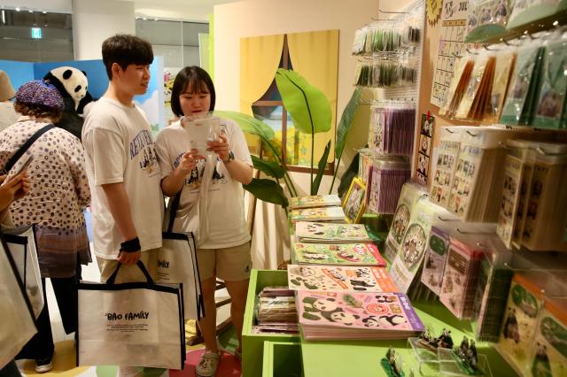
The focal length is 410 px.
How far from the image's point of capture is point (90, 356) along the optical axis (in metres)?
1.84

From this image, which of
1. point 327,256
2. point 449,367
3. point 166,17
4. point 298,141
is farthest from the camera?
point 166,17

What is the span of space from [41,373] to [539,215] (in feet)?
8.98

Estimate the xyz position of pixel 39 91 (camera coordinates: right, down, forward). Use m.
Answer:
(-1.41, -0.56, 2.38)

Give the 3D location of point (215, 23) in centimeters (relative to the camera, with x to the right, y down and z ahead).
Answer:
(-60, -147, 368)

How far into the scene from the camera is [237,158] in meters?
2.16

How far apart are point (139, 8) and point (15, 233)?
5729mm

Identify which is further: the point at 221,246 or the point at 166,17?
the point at 166,17

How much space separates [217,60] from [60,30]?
148 inches

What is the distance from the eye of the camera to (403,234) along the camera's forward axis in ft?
5.60

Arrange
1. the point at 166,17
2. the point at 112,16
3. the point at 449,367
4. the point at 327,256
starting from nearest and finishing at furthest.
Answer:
the point at 449,367, the point at 327,256, the point at 112,16, the point at 166,17

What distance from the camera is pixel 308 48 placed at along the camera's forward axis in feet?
10.3

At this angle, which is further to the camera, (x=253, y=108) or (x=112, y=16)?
(x=112, y=16)

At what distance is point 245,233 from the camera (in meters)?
2.26

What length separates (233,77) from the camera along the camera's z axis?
363 cm

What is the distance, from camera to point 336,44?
300cm

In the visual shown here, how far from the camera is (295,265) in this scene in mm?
1594

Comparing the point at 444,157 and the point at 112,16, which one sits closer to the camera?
the point at 444,157

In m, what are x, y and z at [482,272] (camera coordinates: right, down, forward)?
(0.43, 0.18, 0.90)

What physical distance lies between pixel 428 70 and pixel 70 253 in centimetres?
221

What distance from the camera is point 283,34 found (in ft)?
10.6

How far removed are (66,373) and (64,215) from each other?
932 millimetres

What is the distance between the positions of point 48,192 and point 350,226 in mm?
1709
